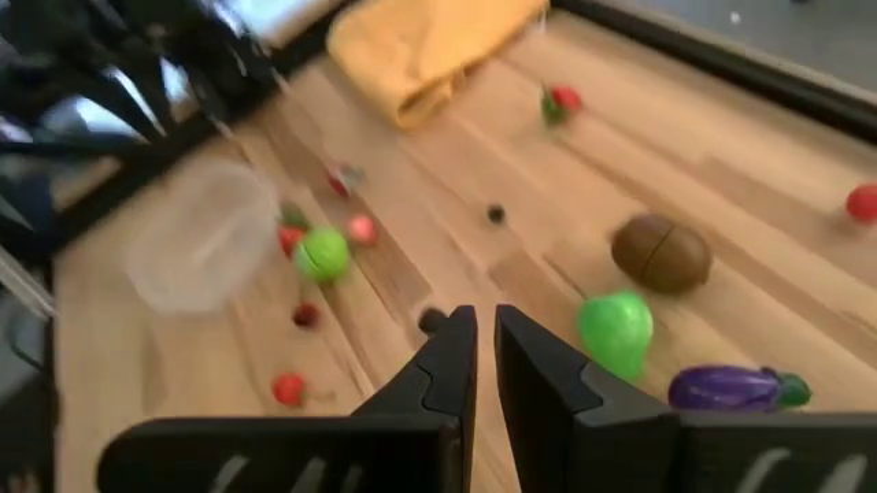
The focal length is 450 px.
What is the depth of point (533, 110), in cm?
45.6
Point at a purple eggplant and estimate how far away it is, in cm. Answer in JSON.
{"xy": [722, 388], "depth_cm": 26.0}
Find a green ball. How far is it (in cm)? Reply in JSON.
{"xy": [321, 252], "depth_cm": 41.1}
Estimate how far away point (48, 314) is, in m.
0.56
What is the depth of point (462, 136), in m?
0.47
